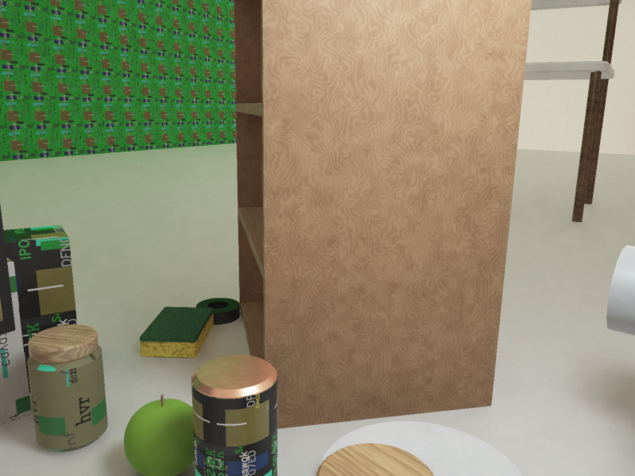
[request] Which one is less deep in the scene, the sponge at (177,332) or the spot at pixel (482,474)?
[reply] The spot at pixel (482,474).
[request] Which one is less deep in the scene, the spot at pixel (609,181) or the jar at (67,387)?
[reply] The jar at (67,387).
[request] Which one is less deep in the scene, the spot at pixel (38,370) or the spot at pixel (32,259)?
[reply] The spot at pixel (38,370).
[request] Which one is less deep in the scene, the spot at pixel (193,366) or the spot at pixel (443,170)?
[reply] The spot at pixel (443,170).
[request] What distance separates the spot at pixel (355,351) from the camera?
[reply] 56.1 cm.
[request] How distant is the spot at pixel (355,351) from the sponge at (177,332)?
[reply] 27.9 cm.
